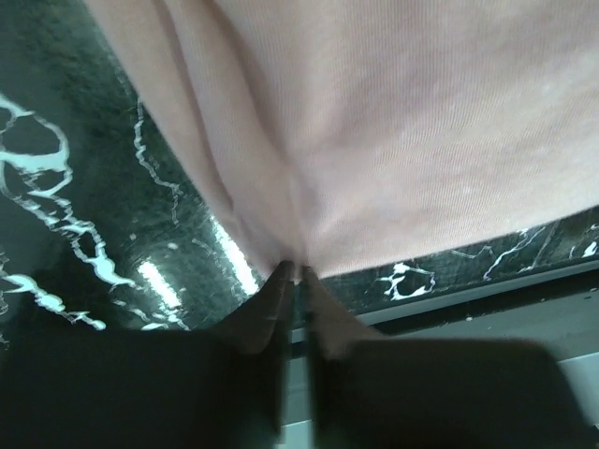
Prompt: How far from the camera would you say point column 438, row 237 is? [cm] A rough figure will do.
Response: I'd say 14 cm.

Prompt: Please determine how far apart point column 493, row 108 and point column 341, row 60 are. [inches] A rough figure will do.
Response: approx 2 in

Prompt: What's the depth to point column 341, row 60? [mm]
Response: Roughly 90 mm from the viewpoint.

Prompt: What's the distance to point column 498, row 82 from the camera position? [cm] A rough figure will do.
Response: Approximately 9 cm.

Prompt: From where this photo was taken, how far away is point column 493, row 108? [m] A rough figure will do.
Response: Looks like 0.10 m.

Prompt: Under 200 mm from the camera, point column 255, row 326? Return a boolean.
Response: True

